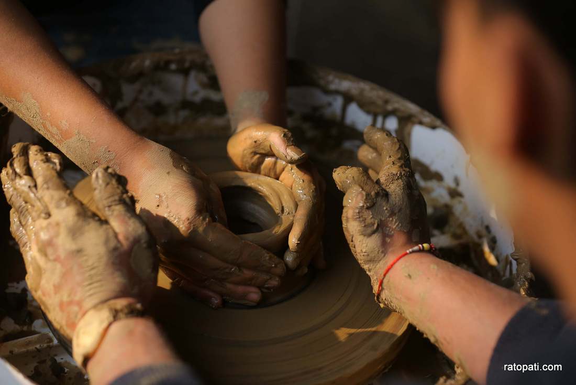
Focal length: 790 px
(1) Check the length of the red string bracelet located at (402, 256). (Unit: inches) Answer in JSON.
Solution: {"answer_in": 2.4}
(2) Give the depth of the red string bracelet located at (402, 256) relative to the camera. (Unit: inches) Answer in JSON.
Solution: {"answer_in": 25.5}
